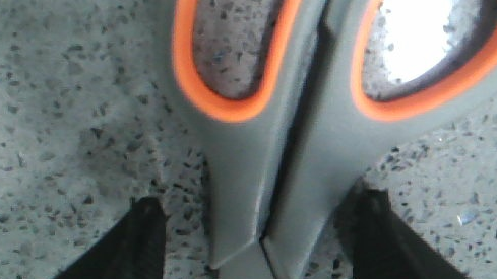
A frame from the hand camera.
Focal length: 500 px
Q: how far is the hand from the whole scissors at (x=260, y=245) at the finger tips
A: That's about 0.8 centimetres.
